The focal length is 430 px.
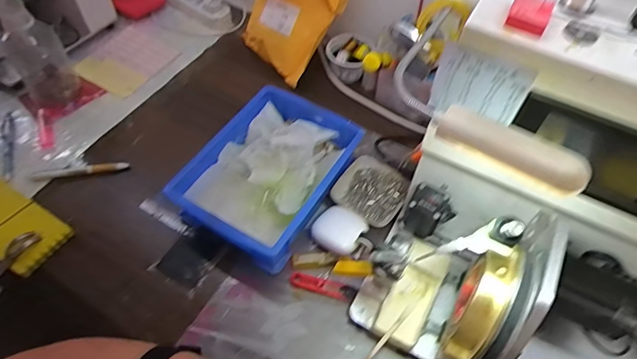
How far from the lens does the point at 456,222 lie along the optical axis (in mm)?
559

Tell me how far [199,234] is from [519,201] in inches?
16.29

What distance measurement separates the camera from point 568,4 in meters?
0.346

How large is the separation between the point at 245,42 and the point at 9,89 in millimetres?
421

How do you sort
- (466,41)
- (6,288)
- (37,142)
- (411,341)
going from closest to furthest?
1. (466,41)
2. (411,341)
3. (6,288)
4. (37,142)

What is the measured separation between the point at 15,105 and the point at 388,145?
2.075ft

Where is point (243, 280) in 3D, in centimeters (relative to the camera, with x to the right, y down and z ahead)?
(-10.0, 13.5, 57.5)

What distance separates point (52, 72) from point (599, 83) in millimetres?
790

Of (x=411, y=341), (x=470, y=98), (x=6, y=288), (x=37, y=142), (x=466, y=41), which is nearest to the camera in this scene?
(x=466, y=41)

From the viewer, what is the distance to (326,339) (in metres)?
0.531

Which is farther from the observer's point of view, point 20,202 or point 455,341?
point 20,202

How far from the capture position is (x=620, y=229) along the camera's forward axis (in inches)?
15.49

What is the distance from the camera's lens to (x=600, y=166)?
0.434 meters

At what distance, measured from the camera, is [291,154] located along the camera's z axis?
2.043 ft

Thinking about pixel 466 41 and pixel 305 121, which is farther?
pixel 305 121

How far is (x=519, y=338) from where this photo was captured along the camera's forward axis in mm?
360

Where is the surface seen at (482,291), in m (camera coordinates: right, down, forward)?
(0.142, 0.097, 0.372)

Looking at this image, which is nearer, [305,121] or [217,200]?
[217,200]

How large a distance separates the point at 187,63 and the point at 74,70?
0.641 feet

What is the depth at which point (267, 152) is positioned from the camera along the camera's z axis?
0.639 metres

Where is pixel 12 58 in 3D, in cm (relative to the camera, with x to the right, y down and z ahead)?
(-52.0, -20.5, 73.1)

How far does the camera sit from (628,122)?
0.317 metres

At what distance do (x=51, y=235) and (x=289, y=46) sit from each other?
482mm
